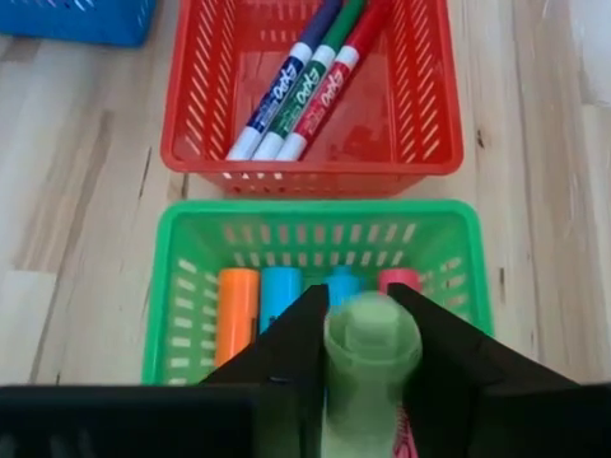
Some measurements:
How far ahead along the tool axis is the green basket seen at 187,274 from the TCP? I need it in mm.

roughly 45mm

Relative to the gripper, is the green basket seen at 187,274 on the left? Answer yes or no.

yes

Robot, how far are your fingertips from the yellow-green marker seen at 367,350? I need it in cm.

roughly 3.7cm

